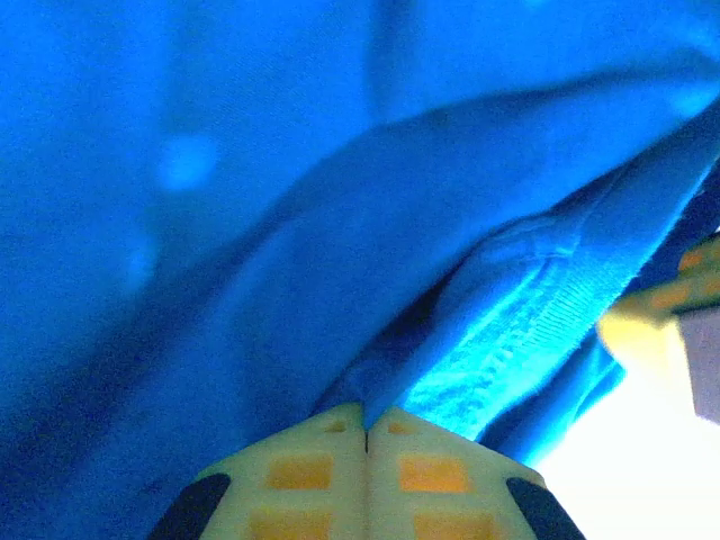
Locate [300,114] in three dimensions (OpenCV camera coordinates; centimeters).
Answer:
(-1.4, -3.7, 10.5)

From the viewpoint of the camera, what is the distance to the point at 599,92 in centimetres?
11.7

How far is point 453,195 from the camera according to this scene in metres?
0.111

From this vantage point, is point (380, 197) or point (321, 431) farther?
point (380, 197)

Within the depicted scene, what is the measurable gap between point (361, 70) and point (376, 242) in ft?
0.141

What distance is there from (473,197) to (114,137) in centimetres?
8.3

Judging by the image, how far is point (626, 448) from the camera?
0.590 feet

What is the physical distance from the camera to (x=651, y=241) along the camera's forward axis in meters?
0.116

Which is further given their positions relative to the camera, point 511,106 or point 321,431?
point 511,106

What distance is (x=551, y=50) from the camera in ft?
0.377

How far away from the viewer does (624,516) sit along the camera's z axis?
0.604ft

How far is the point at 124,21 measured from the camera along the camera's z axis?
8.4 cm

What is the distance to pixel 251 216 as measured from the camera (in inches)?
4.13

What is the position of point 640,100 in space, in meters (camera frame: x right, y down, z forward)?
(0.076, -0.046, 0.117)

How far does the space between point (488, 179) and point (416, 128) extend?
0.023 m

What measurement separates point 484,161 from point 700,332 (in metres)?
0.071
